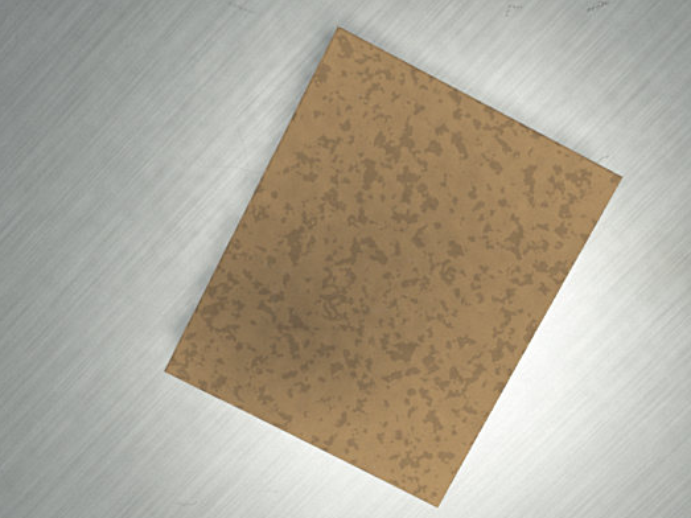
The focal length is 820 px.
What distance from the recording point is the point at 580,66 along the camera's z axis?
0.284 metres

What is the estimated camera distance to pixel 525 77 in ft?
0.933

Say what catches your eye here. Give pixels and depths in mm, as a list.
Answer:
- box [390, 268]: 264 mm

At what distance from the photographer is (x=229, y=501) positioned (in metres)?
0.303

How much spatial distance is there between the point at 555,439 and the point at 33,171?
0.695 ft

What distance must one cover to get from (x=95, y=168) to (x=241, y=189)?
5.2cm

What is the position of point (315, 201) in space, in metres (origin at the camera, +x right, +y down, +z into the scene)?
(-0.010, -0.018, 0.261)

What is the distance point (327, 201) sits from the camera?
10.29 inches

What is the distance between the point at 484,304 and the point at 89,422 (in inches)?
5.91

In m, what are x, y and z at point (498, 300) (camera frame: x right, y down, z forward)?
(0.050, 0.014, 0.266)

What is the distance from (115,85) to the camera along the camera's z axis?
0.929ft

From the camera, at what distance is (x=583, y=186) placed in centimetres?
26.2

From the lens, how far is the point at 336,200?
0.261 meters

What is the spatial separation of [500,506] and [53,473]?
166 millimetres

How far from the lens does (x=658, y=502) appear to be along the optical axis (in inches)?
12.02
